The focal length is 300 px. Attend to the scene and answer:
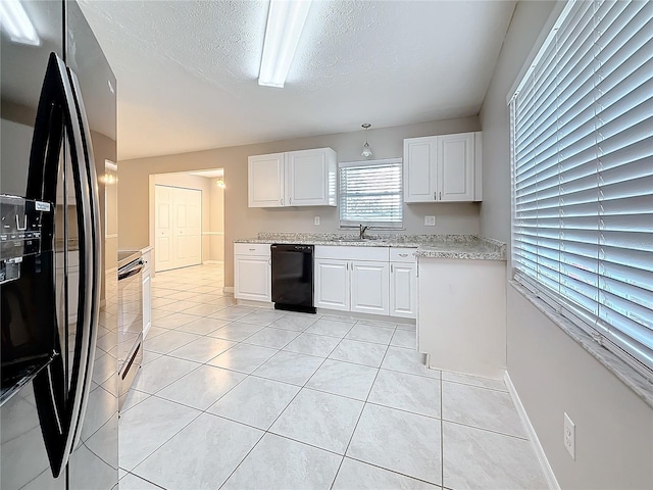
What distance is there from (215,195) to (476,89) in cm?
726

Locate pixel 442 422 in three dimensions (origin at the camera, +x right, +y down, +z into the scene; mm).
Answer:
(640, 978, 1643)

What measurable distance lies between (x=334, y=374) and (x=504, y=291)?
1348mm

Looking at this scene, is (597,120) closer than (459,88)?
Yes

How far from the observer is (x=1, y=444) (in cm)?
48

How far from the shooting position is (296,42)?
208cm

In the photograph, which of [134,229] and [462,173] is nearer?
[462,173]

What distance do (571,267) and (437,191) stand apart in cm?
240

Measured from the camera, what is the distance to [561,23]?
1187 mm

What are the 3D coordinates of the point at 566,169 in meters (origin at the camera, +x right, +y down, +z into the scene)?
(0.94, -0.29, 1.16)

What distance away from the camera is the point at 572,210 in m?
1.11

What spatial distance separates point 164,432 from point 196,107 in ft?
10.1

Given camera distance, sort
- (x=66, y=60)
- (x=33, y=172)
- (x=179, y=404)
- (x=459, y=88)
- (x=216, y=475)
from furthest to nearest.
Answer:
(x=459, y=88) > (x=179, y=404) > (x=216, y=475) > (x=66, y=60) > (x=33, y=172)

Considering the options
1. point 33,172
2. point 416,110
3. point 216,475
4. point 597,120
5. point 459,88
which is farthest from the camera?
point 416,110

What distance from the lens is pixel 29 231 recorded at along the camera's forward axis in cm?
53

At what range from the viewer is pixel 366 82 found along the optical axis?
271 cm

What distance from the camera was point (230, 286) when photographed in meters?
4.90

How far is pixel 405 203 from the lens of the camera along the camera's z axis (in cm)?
382

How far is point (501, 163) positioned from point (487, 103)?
1.01m

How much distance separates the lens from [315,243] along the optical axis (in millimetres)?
3635

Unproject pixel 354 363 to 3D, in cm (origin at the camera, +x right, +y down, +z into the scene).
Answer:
(22, 94, 236)

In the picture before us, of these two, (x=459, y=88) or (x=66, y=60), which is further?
(x=459, y=88)

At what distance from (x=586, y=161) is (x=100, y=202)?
5.05 ft
